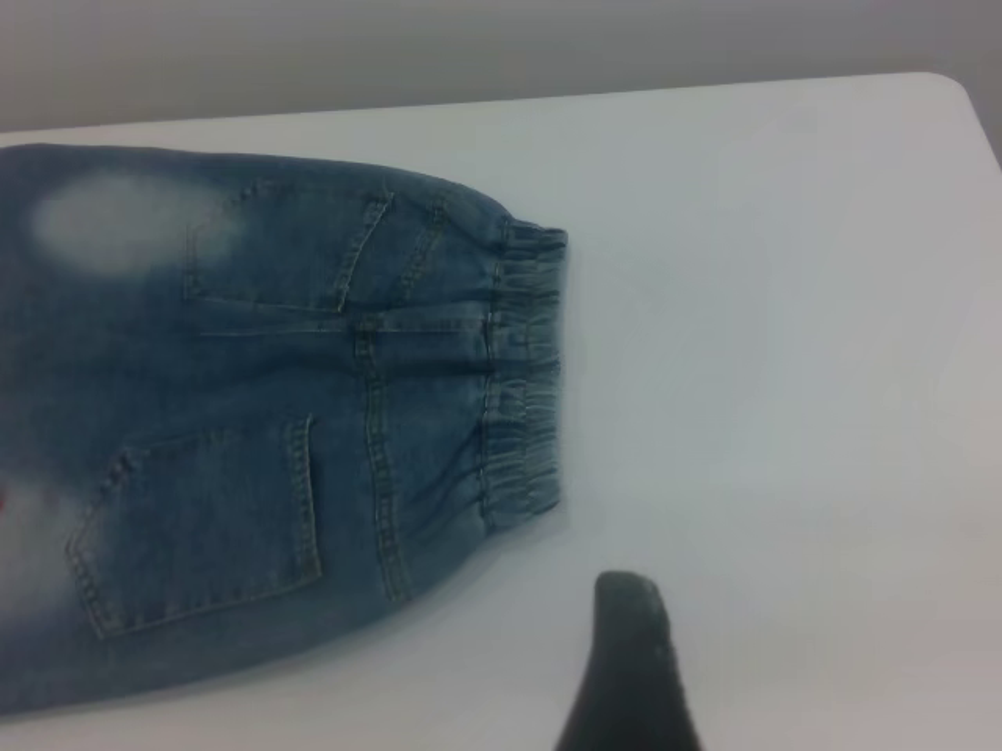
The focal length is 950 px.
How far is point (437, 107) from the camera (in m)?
0.750
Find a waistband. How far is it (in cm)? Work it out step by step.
Pixel: (523, 376)
Edge pixels: (492, 373), (557, 375)
Apparent size = √((557 − 492)² + (375 − 373)²) = 65 px
Real size ≈ 3.7 cm
Depth = focal length × real size ÷ apparent size = 950 × 3.7 ÷ 65 = 54.1 cm
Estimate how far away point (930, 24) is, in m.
0.705
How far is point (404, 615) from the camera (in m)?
0.488
